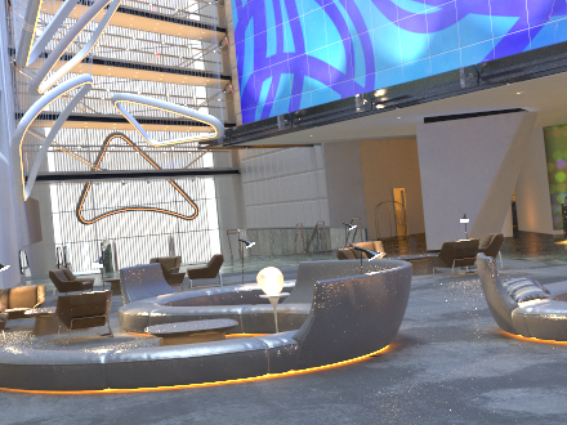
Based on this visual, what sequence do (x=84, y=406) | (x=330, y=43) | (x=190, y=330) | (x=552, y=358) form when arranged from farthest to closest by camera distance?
1. (x=330, y=43)
2. (x=190, y=330)
3. (x=552, y=358)
4. (x=84, y=406)

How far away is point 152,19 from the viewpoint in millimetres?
55500

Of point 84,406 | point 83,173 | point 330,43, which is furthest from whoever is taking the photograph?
point 83,173

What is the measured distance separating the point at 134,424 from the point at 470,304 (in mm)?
9325

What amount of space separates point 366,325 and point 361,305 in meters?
0.27

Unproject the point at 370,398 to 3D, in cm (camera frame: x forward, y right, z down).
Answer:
(1064, 79, 171)

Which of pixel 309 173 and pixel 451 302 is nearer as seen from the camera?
pixel 451 302

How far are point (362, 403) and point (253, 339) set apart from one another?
2.35m

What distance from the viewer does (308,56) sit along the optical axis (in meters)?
38.2

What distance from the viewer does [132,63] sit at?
53.0 metres

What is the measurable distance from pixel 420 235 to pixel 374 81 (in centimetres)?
1656

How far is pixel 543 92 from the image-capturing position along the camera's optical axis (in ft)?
101

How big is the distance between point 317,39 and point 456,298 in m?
19.2

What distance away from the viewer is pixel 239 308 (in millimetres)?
16648

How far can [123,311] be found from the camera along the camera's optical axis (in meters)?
18.4

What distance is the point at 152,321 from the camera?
1740cm

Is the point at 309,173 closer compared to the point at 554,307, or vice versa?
the point at 554,307

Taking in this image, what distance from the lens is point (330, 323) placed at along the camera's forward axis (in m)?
12.6

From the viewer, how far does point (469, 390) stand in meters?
10.7

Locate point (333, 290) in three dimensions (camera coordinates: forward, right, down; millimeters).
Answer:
(12554, 527, 847)

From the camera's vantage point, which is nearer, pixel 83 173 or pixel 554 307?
pixel 554 307

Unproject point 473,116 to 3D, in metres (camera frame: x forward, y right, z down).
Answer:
(35.61, 5.72, -2.92)

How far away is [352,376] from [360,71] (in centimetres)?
2418
